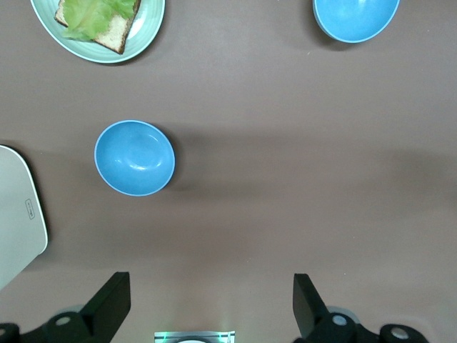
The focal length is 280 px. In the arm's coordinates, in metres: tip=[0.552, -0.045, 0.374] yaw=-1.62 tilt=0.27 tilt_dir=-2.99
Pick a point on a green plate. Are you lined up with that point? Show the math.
Green plate: pixel (150, 16)
Going straight down, the gripper lands at: (213, 137)
Gap right in the picture ~ -0.096 m
Gap up in the picture ~ 0.205 m
Picture right, in the arm's axes = (cos(yaw), sin(yaw)) = (cos(-1.62), sin(-1.62)) = (-0.049, -0.999)
Picture up, in the arm's axes = (-sin(yaw), cos(yaw)) = (0.999, -0.049)
Move = gap right * picture right + gap up * picture up = -0.096 * (-0.049, -0.999) + 0.205 * (0.999, -0.049) = (0.209, 0.086) m
Goal = tip + move = (0.552, -0.045) + (0.209, 0.086) = (0.761, 0.041) m
Distance to move = sqrt(0.209**2 + 0.086**2) = 0.226 m
Lined up (within 0.02 m)? 0.226 >= 0.02, so no
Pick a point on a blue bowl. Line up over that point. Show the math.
Blue bowl: pixel (133, 155)
Going straight down, the gripper lands at: (213, 137)
Gap right in the picture ~ -0.150 m
Gap up in the picture ~ -0.026 m
Picture right, in the arm's axes = (cos(yaw), sin(yaw)) = (cos(-1.62), sin(-1.62)) = (-0.049, -0.999)
Picture up, in the arm's axes = (-sin(yaw), cos(yaw)) = (0.999, -0.049)
Move = gap right * picture right + gap up * picture up = -0.150 * (-0.049, -0.999) + (-0.026) * (0.999, -0.049) = (-0.019, 0.151) m
Goal = tip + move = (0.552, -0.045) + (-0.019, 0.151) = (0.533, 0.106) m
Distance to move = sqrt((-0.019)**2 + 0.151**2) = 0.152 m
Already lined up (within 0.02 m)? 0.152 >= 0.02, so no
